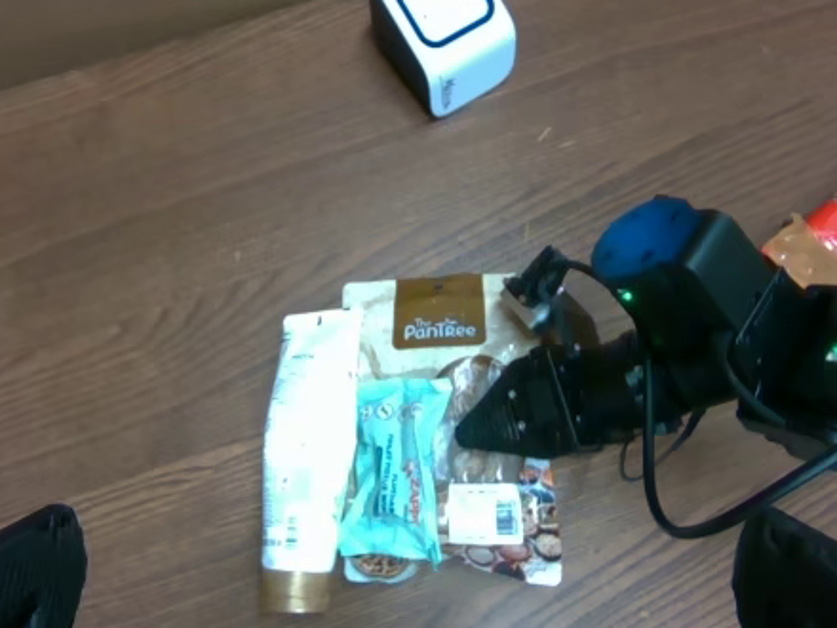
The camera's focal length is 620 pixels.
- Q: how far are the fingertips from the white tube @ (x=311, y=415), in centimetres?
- About 36.0 centimetres.
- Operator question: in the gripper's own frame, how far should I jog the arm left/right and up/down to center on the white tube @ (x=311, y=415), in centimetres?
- 6.4 centimetres left and 18.5 centimetres down.
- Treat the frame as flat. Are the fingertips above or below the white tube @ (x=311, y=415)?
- Below.
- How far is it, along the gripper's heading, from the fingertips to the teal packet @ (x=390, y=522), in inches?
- About 9.6 inches.
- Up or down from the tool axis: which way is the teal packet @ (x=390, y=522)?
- Down.
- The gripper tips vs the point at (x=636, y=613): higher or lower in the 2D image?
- Higher.
